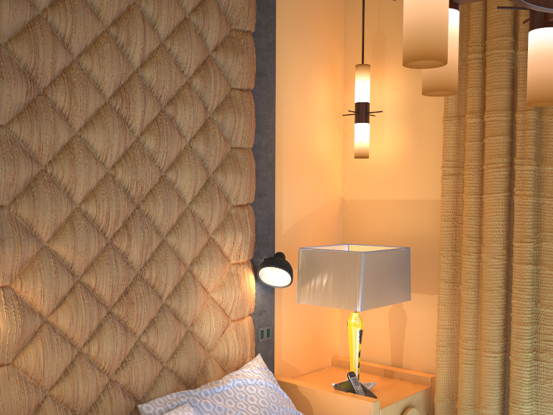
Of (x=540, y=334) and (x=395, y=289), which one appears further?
(x=395, y=289)

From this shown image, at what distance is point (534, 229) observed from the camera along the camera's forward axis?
320cm

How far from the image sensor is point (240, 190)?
3.31 meters

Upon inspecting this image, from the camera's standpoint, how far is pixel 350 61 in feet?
13.4

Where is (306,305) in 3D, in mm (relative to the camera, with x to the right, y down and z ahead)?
(179, 589, 3884)

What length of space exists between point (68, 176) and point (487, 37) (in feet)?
7.00

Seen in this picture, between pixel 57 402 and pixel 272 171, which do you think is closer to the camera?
pixel 57 402

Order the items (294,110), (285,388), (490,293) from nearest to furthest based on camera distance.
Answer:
(490,293), (285,388), (294,110)

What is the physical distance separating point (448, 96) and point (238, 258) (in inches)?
54.7

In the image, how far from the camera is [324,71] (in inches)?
157

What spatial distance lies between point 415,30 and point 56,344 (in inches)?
75.3

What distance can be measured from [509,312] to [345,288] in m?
0.85

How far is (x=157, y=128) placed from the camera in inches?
115

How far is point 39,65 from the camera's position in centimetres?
249

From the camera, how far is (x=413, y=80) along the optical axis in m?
3.81

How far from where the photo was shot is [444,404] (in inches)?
137

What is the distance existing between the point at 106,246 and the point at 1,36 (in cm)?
90

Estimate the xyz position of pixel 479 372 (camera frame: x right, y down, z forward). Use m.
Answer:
(1.05, 0.86, 3.34)

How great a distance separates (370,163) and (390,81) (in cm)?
50

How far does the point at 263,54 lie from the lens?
11.5ft

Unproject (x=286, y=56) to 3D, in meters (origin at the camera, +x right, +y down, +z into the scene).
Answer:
(0.06, -0.85, 3.72)

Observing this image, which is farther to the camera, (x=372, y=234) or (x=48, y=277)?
(x=372, y=234)

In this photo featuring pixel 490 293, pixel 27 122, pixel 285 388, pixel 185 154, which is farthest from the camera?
pixel 285 388
